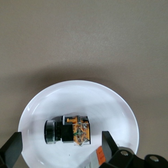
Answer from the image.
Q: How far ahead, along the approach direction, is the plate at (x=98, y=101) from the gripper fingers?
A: Counting only the direction the gripper points, the plate at (x=98, y=101) is ahead of the jaw tips by 5.0 cm.
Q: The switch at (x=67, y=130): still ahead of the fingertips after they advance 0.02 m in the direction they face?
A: Yes
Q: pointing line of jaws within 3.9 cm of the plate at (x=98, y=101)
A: No
